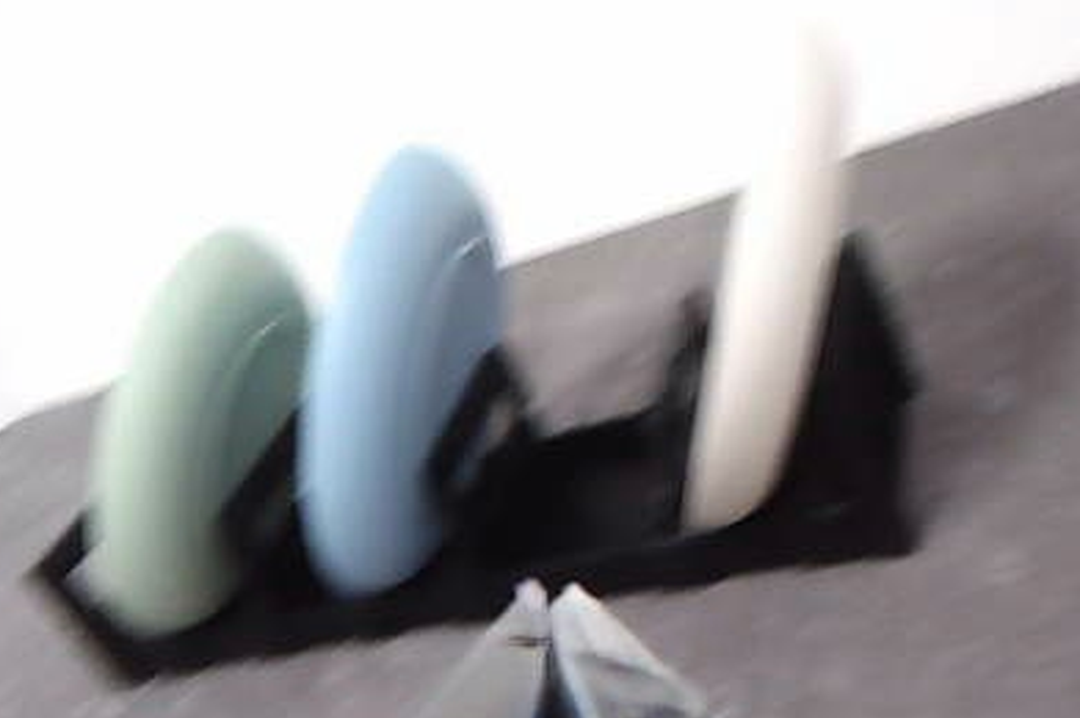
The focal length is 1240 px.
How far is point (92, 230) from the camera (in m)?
0.954
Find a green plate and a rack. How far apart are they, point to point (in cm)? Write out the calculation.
Green plate: at (194, 423), depth ≈ 52.1 cm
Rack: at (559, 517), depth ≈ 56.6 cm
Offset in the image plane ≈ 15.9 cm
Depth offset = 56.6 − 52.1 = 4.5 cm
Distance = √(offset in the image plane² + depth offset²) = √(15.9² + 4.5²) = 16.5 cm
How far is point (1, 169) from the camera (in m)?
0.937
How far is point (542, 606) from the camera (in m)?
0.128
